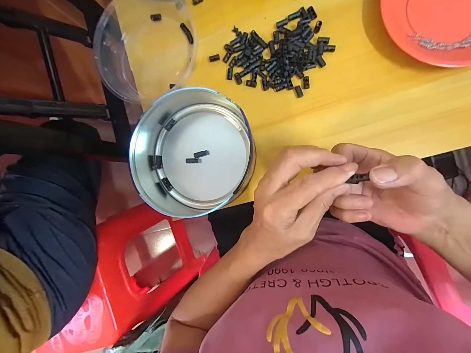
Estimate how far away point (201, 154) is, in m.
0.355
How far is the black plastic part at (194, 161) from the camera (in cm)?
36.2
